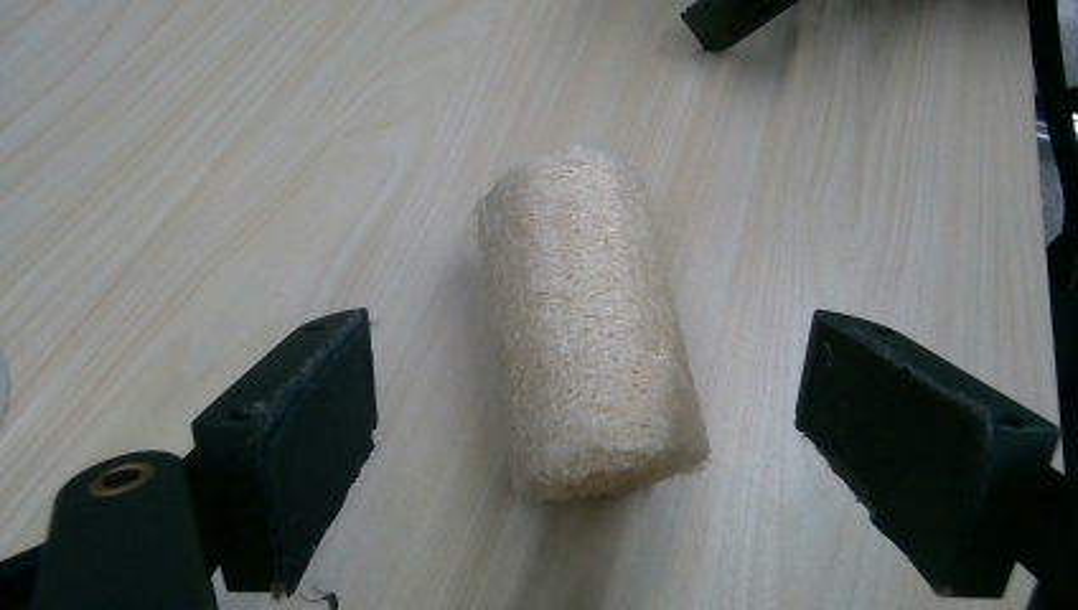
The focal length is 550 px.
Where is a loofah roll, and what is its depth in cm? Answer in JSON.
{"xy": [593, 359], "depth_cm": 11.9}
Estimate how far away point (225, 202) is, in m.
0.188
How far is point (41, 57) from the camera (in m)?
0.213
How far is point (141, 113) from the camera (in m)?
0.203
